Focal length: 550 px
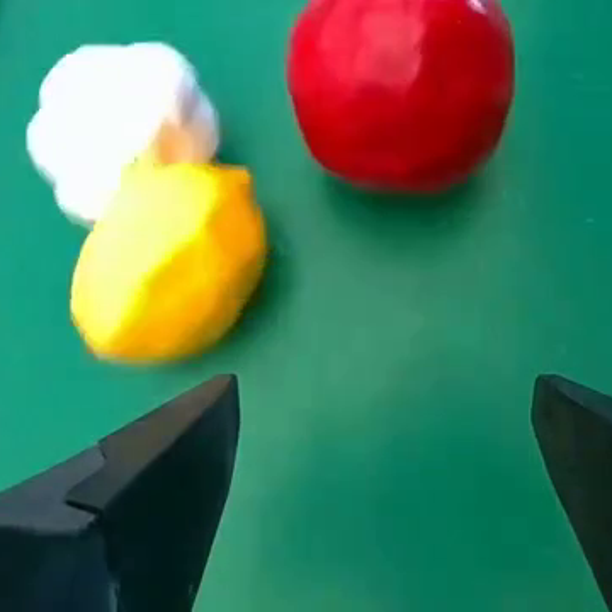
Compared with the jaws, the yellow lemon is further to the left in the image.
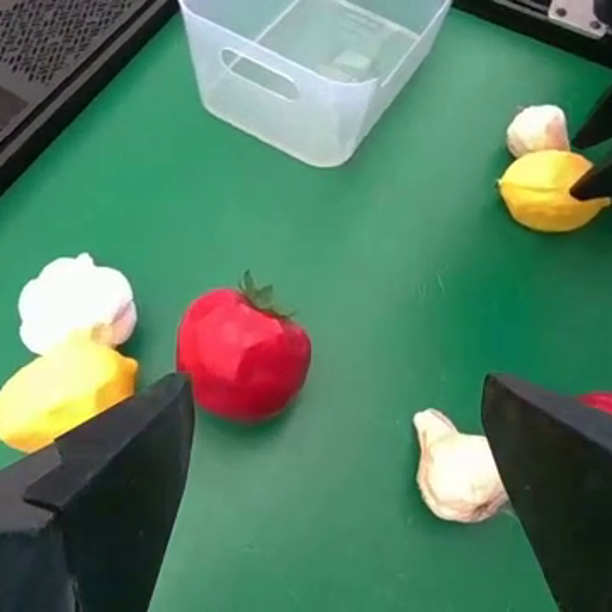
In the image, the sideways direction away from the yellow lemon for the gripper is left.
